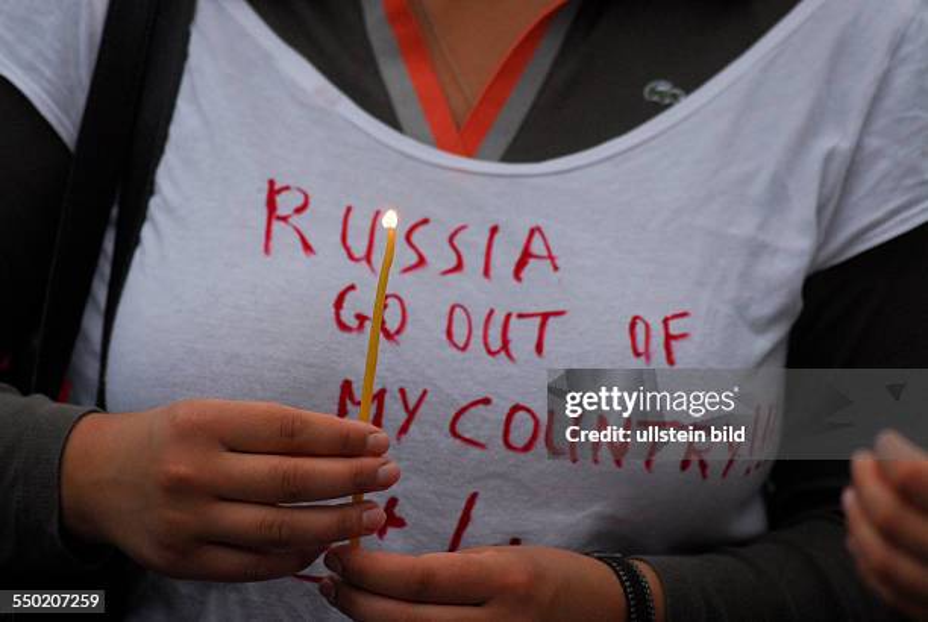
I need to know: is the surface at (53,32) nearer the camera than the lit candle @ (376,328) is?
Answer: No.
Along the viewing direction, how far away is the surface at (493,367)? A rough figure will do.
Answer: Approximately 887 mm.
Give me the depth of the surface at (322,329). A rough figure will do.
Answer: Approximately 877 mm.
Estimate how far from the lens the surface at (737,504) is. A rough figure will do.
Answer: Approximately 942 mm.
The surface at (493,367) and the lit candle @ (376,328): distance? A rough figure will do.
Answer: Approximately 155 mm.
